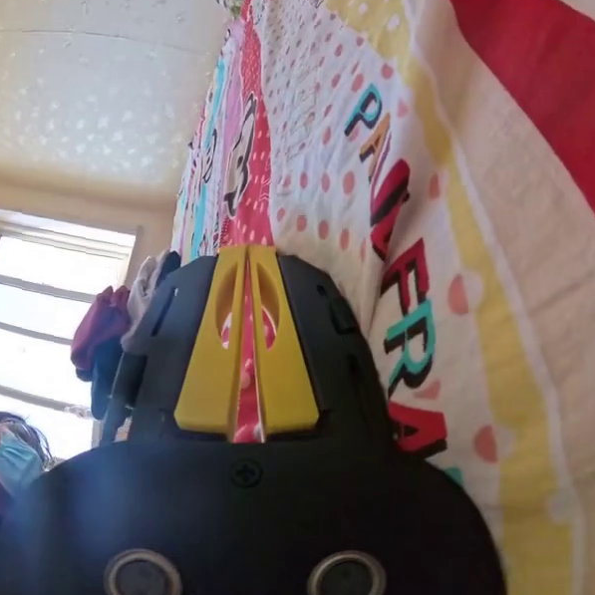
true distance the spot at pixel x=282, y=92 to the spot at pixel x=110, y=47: 156.4 cm.
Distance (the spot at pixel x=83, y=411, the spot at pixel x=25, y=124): 196.5 cm.
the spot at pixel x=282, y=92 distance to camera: 19.8 cm.
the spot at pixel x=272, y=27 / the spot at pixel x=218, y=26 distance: 118.0 cm.
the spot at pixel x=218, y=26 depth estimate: 89.0 cm.
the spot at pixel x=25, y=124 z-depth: 101.0 cm.
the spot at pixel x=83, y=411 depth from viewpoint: 130.5 cm.
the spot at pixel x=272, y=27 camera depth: 25.3 cm.
